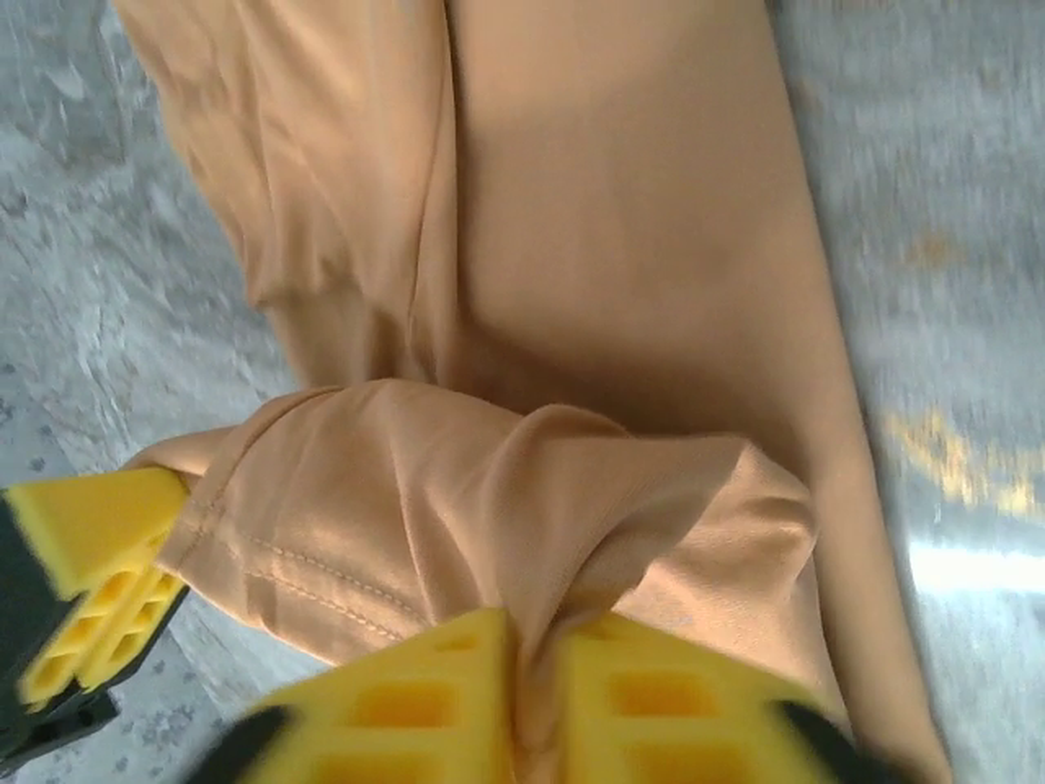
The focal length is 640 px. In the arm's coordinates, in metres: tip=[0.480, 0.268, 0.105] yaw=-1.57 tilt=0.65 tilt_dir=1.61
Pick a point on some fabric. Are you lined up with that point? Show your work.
Fabric: at (520, 224)
Spot straight below the gripper: (722, 430)
Error right in the image ≈ -0.056 m
Error up in the image ≈ 0.040 m
Image right, in the arm's axes = (cos(yaw), sin(yaw)) = (cos(-1.57), sin(-1.57)) = (0.001, -1.000)
Image up, in the arm's axes = (-sin(yaw), cos(yaw)) = (1.000, 0.001)
Move = error right · image right + error up · image up = -0.056 · (0.001, -1.000) + 0.040 · (1.000, 0.001) = (0.040, 0.056) m
New position = tip + move = (0.480, 0.268) + (0.040, 0.056) = (0.520, 0.324) m
Length of the move = √(0.040² + 0.056²) = 0.069 m
Lined up (within 0.02 m)? 0.069 ≥ 0.02, so no
